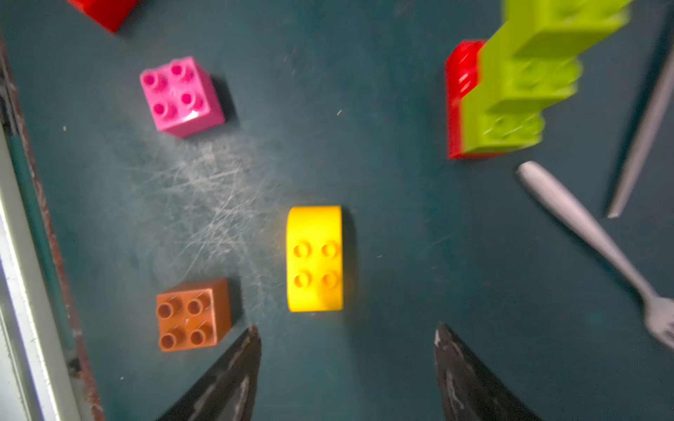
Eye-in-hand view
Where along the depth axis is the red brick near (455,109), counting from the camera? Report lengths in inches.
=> Close to 6.1 inches.
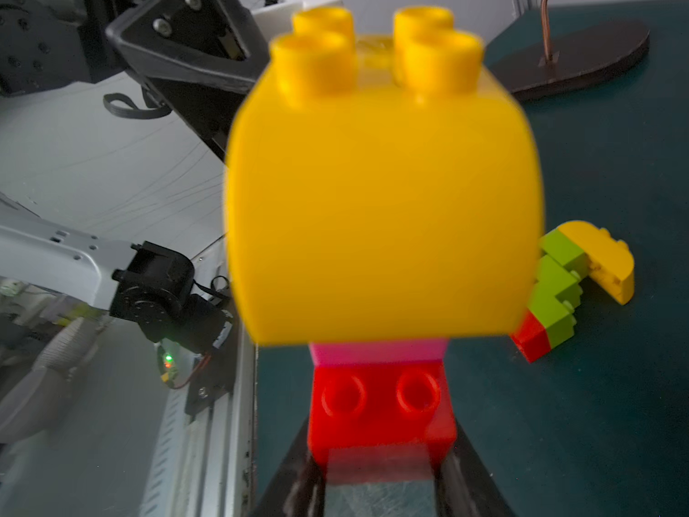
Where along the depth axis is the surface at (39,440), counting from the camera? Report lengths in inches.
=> Close to 21.7 inches.
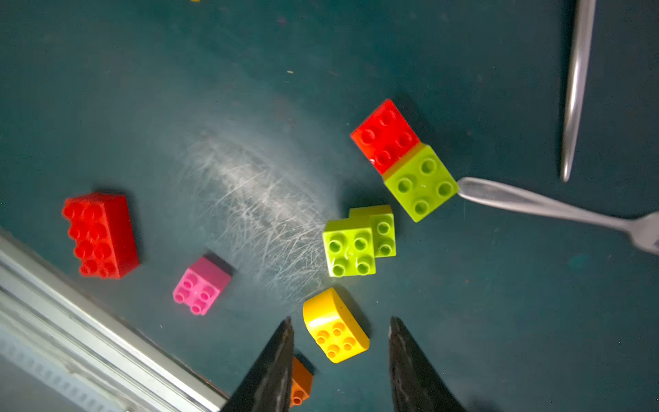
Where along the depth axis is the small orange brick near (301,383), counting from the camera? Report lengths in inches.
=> Close to 8.5 inches.
